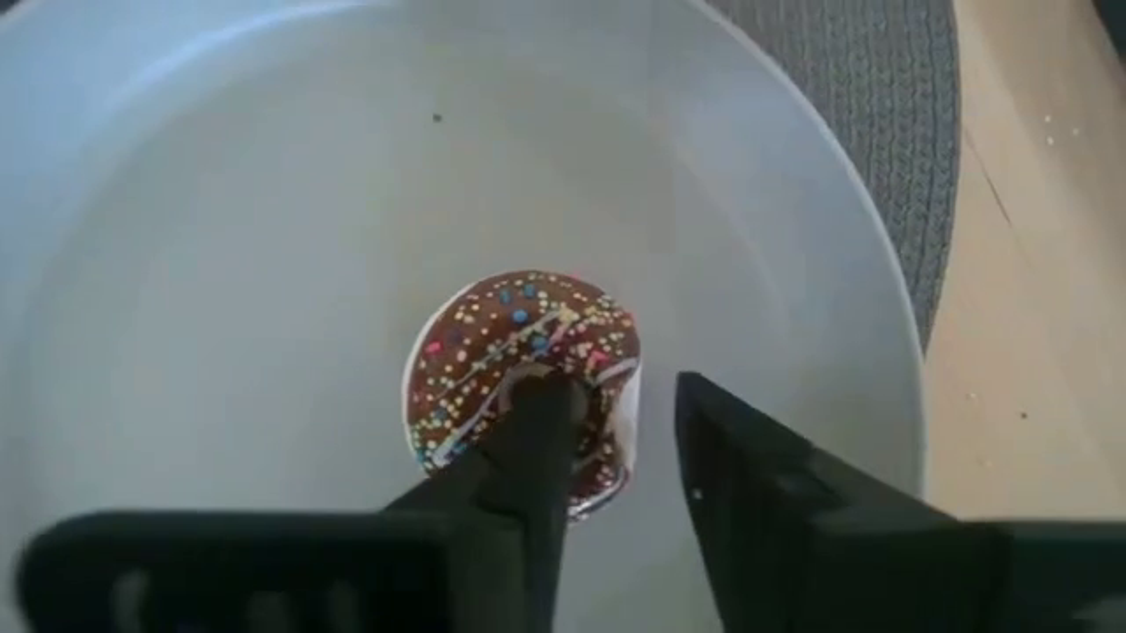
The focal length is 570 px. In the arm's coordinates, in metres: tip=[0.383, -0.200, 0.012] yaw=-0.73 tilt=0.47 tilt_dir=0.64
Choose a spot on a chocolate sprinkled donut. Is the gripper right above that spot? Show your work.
Chocolate sprinkled donut: at (482, 340)
Spot straight below the gripper: (617, 411)
Gap right in the image ≈ -0.026 m
Gap up in the image ≈ 0.013 m
Image right, in the arm's axes = (cos(yaw), sin(yaw)) = (cos(-0.73), sin(-0.73)) = (0.745, -0.667)
Image up, in the arm's axes = (-sin(yaw), cos(yaw)) = (0.667, 0.745)
Move = gap right · image right + gap up · image up = -0.026 · (0.745, -0.667) + 0.013 · (0.667, 0.745) = (-0.011, 0.027) m
Target = tip + move = (0.383, -0.200) + (-0.011, 0.027) = (0.372, -0.173) m
Distance to move = √((-0.011)² + 0.027²) = 0.029 m
Lined up (within 0.02 m)? 0.029 ≥ 0.02, so no
